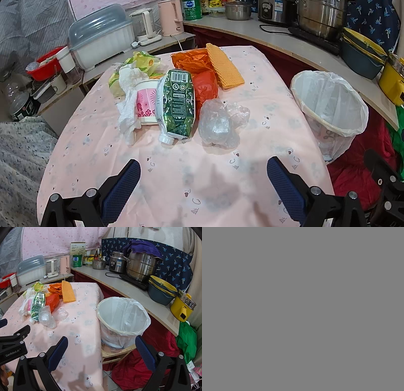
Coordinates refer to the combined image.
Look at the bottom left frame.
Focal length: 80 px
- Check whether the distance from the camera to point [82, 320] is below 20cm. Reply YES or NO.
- NO
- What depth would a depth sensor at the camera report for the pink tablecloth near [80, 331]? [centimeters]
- about 27.8cm
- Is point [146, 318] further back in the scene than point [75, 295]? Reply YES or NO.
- NO
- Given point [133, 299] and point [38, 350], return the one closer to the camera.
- point [38, 350]
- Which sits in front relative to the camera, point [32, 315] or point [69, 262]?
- point [32, 315]
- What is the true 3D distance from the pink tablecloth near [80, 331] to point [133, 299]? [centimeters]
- about 32.3cm
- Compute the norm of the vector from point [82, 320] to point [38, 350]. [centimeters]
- about 20.8cm
